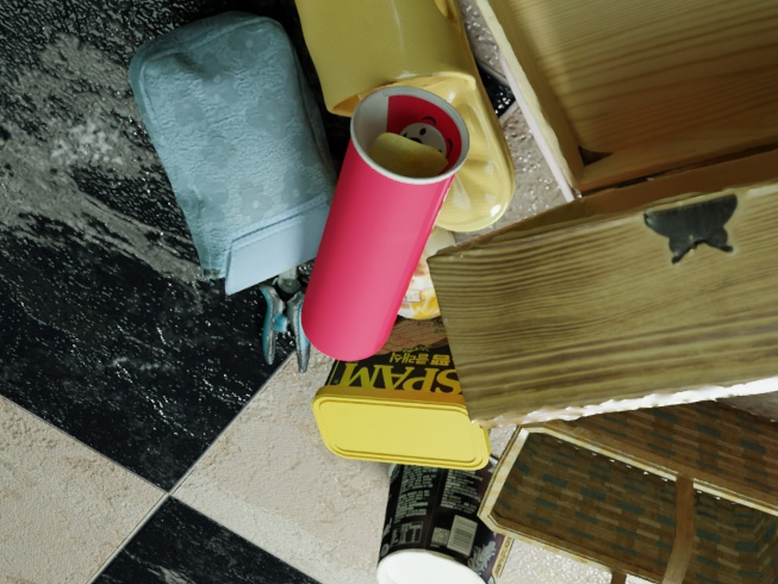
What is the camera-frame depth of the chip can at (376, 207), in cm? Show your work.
Edges: (428, 91), (317, 350)
Physical span across the line of sight ~ 18.4 cm
Apparent span = sqrt((428 - 317)**2 + (350 - 91)**2) = 282 px
Focal length ~ 1090 px
Depth = focal length * physical span / apparent span = 1090 * 18.4 / 282 = 71.1 cm
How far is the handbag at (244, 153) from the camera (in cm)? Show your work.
Edges: (193, 22), (291, 269)
Physical span across the line of sight ~ 18.6 cm
Apparent span = sqrt((291 - 193)**2 + (269 - 22)**2) = 266 px
Depth = focal length * physical span / apparent span = 1090 * 18.6 / 266 = 76.2 cm
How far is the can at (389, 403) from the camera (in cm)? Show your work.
Edges: (318, 430), (487, 430)
Physical span across the line of sight ~ 13.5 cm
Apparent span = 487 - 318 = 169 px
Depth = focal length * physical span / apparent span = 1090 * 13.5 / 169 = 87.1 cm
